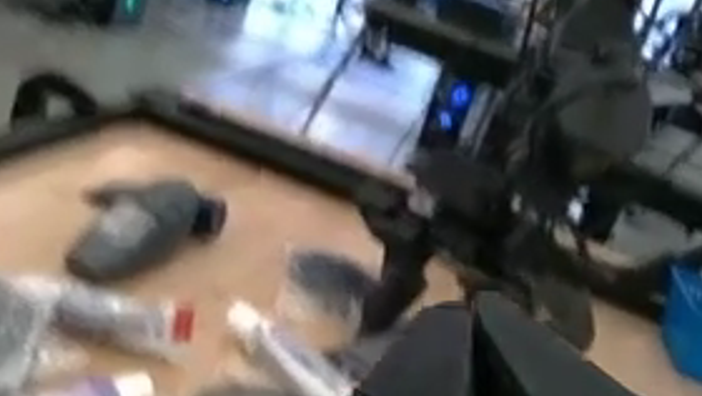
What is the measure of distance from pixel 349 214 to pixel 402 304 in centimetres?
22.1

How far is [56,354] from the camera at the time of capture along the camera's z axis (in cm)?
42.7

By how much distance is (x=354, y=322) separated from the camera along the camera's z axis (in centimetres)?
55.1

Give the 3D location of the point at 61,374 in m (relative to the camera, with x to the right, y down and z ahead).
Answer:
(-0.144, 0.088, 0.412)

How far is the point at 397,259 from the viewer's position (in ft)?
1.770

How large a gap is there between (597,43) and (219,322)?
1.054 feet

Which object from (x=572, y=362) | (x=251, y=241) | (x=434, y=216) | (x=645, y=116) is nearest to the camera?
(x=572, y=362)

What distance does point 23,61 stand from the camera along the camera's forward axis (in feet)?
12.630

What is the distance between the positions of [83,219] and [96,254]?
0.309 feet

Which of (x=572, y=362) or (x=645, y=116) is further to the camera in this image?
(x=645, y=116)

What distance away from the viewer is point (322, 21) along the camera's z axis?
471.4cm

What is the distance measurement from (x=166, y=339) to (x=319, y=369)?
0.085 meters

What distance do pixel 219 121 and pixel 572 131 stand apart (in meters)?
0.469

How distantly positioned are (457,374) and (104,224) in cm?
46.6

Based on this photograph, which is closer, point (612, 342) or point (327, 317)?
point (327, 317)

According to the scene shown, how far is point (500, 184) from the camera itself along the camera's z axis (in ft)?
1.621

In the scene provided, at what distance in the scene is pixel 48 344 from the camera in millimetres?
431

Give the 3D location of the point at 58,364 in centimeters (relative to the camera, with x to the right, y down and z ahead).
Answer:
(-14.7, 8.4, 42.0)

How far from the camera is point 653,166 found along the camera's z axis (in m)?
1.099

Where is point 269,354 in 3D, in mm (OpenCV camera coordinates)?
(-46, 89, 466)

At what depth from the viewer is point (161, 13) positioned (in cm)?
532.3

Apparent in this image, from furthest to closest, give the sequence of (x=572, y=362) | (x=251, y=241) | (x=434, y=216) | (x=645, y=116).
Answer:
(x=251, y=241) → (x=434, y=216) → (x=645, y=116) → (x=572, y=362)

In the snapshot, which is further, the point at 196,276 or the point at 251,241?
the point at 251,241
